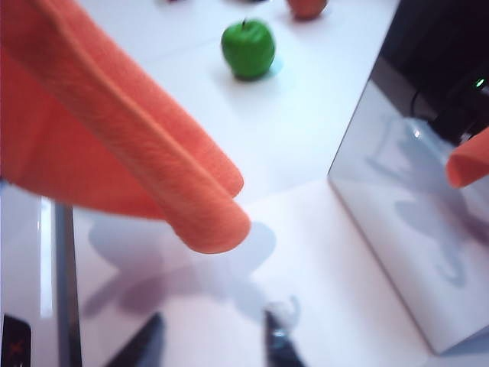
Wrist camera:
1. how far ahead of the gripper tips is the green apple at (247, 41) along its axis
Use millimeters.
~444 millimeters.
